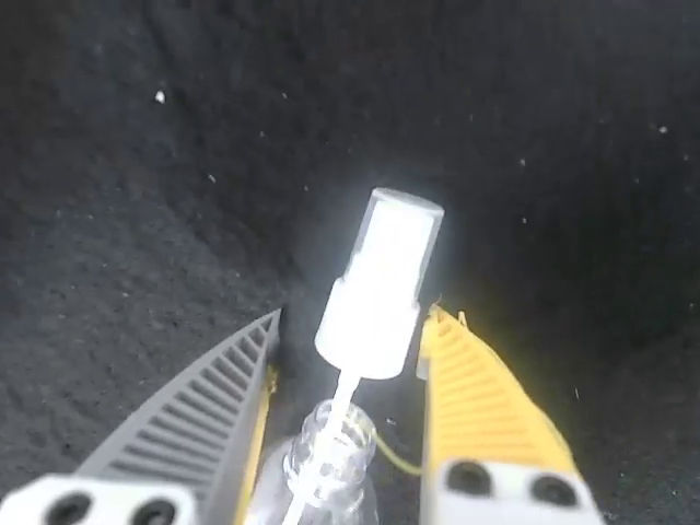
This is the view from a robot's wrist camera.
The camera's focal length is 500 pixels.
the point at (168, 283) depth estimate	137 millimeters
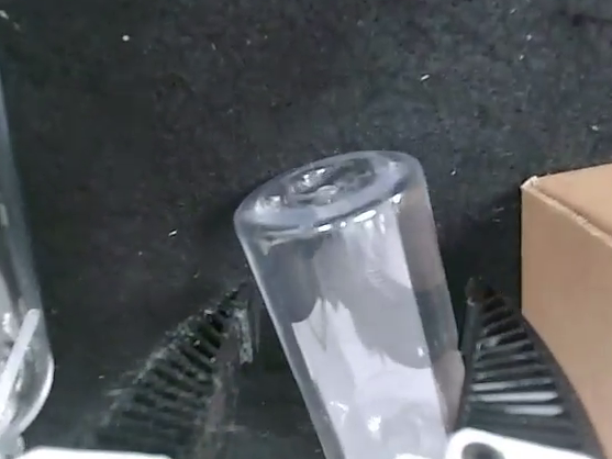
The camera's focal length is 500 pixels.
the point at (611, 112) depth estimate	129 millimeters
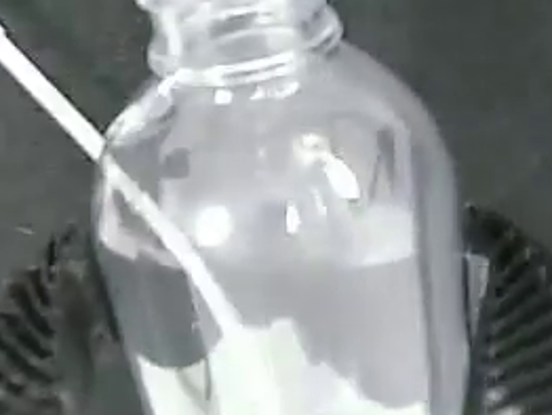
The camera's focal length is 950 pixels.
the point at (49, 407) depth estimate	102 millimeters
